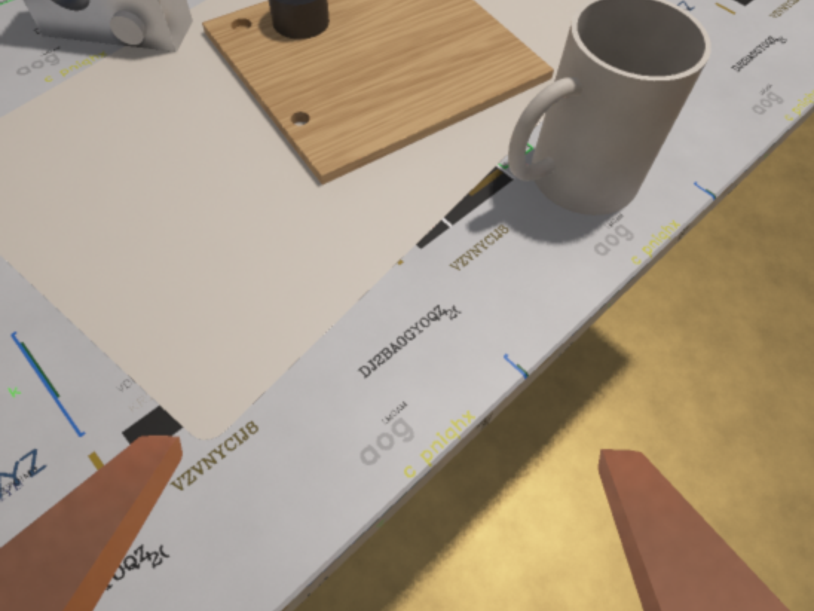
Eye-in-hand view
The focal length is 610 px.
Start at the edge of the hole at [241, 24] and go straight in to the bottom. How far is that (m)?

0.007 meters

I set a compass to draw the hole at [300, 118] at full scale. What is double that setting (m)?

0.013 meters

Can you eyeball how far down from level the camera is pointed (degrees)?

60 degrees

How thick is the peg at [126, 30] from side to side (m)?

0.023 meters

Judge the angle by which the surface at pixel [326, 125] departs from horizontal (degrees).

0 degrees

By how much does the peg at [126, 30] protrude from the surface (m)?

0.007 meters

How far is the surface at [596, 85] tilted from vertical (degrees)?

0 degrees

